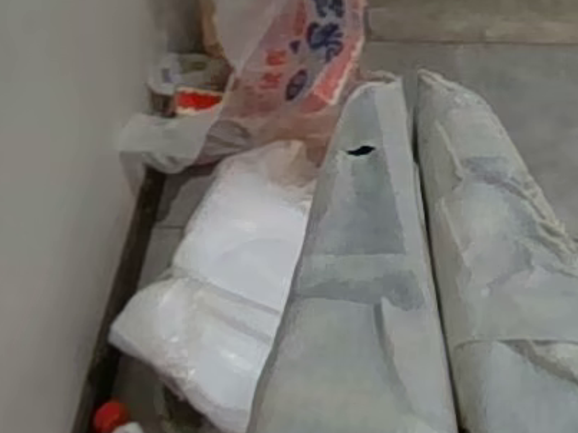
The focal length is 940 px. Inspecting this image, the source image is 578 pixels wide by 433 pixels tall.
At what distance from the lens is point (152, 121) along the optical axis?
3.294ft

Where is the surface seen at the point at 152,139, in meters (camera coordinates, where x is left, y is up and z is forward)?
(0.146, 0.083, 1.009)

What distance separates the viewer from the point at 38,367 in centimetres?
80.2

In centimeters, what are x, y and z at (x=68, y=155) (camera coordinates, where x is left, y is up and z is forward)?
(19.9, 5.6, 85.3)

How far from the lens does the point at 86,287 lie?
916 mm

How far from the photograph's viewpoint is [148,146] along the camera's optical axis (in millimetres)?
1010

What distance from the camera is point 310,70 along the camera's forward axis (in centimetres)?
108.6

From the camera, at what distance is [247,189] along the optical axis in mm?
947

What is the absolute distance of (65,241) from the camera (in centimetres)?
85.5

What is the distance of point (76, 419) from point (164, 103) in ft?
1.37

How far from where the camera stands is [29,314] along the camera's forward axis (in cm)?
77.6

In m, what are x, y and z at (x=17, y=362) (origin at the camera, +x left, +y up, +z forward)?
(0.214, -0.114, 0.758)

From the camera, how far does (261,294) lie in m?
0.88

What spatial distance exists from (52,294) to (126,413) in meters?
0.15
